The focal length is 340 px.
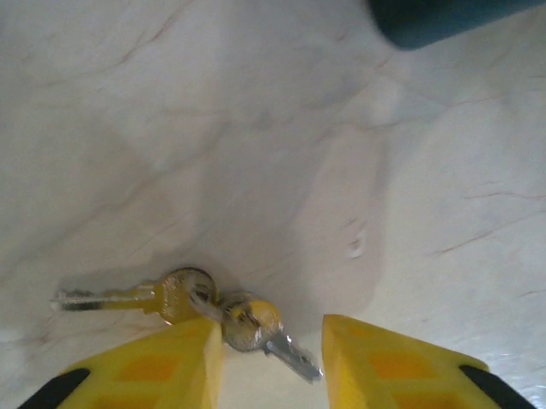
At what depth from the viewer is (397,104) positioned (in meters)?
0.102

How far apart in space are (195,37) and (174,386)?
0.076 metres

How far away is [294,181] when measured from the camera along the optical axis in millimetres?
95

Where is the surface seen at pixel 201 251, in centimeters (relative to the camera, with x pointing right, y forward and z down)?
(-1.9, 9.0, 1.3)

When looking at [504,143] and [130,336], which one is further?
[504,143]

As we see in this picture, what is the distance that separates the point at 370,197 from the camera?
0.343 feet

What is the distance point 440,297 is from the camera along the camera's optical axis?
121mm

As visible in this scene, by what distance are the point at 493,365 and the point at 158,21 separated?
0.558 ft

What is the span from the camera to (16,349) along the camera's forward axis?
0.079m

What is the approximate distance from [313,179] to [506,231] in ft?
0.274

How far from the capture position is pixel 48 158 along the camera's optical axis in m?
0.075

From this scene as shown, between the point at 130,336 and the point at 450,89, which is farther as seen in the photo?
the point at 450,89

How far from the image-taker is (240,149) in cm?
8.9

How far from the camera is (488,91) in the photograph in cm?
11.3

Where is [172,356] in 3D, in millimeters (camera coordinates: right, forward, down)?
(-21, 68, 31)

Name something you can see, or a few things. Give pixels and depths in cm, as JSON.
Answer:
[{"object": "key", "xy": [248, 321], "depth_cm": 8.9}, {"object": "worktop", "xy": [257, 129], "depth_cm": 8.9}]

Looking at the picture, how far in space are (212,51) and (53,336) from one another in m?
0.080
